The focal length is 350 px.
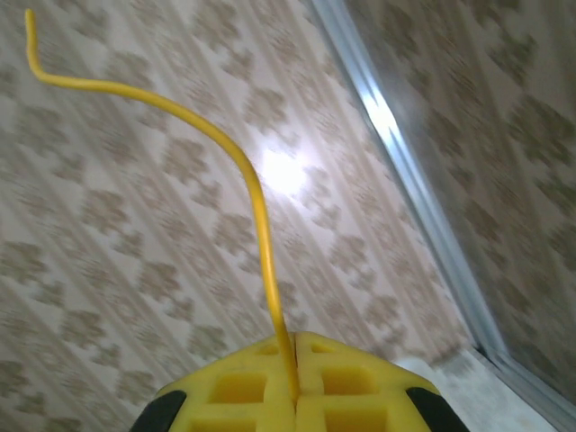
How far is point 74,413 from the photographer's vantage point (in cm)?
57.7

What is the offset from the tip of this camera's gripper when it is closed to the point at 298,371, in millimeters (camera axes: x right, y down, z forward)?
(0, -5, -23)

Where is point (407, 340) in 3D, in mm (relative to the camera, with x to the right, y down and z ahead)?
(220, 236, 660)

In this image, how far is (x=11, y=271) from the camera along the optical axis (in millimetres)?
511

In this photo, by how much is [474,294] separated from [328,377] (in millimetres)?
642

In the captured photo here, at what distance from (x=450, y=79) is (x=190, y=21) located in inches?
13.75

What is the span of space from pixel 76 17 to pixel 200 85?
174 mm

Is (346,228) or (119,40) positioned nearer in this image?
(119,40)

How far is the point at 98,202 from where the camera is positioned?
20.13 inches

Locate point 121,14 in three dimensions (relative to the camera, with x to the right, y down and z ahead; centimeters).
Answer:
(-22.6, -26.8, 46.3)

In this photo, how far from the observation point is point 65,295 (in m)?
0.532

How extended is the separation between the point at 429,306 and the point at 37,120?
2.290ft

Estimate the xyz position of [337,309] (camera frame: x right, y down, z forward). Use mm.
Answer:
(83, 165, 620)

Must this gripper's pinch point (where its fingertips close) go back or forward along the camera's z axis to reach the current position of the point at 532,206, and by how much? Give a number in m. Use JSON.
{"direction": "forward", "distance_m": 0.269}

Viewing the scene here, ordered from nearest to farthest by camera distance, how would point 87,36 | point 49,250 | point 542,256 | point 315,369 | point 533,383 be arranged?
point 315,369 < point 542,256 < point 87,36 < point 49,250 < point 533,383

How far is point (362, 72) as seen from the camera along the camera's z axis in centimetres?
50.8

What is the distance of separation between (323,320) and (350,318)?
5.0cm

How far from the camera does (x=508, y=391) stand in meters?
0.555

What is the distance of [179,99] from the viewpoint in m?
0.499

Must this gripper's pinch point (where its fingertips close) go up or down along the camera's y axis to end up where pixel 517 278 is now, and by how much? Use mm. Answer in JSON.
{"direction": "down", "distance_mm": 49}

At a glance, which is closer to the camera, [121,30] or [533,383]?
[121,30]

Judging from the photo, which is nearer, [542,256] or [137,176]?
[542,256]

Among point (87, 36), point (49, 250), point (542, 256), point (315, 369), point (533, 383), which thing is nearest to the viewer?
point (315, 369)

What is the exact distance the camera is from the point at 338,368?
72 millimetres

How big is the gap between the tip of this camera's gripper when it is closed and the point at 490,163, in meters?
0.377

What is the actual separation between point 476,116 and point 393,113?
0.174 meters

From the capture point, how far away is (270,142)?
0.535m
